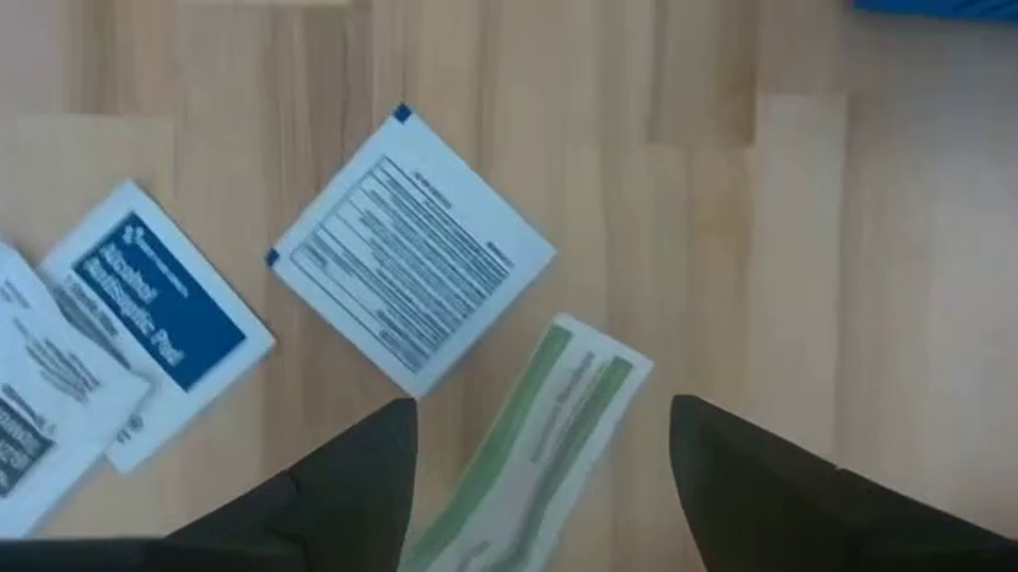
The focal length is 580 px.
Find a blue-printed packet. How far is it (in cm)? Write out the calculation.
Pixel: (156, 303)
Opposite edges: (55, 245), (203, 410)
Span in pixels = √((203 - 55)² + (410 - 245)²) = 222 px
Real span ≈ 5.1 cm
Distance from the camera = focal length · real span / span in pixels = 580 · 5.1 / 222 = 13.3 cm
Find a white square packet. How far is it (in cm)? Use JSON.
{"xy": [411, 266], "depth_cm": 13.6}
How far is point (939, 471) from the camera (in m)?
0.144
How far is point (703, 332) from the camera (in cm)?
14.0
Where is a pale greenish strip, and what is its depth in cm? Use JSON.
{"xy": [526, 477], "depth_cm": 14.0}
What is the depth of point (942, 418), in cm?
14.3
